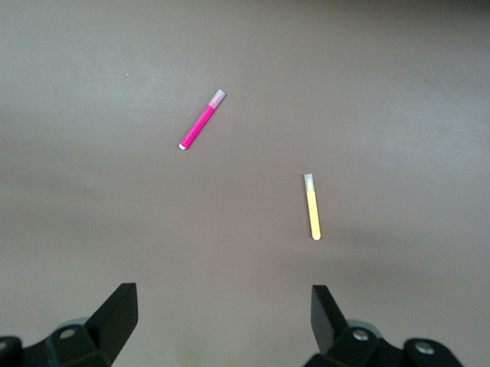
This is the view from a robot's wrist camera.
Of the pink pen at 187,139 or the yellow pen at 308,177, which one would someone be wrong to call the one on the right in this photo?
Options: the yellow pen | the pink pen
the pink pen
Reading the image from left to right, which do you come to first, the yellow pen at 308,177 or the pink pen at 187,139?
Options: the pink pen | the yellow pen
the pink pen
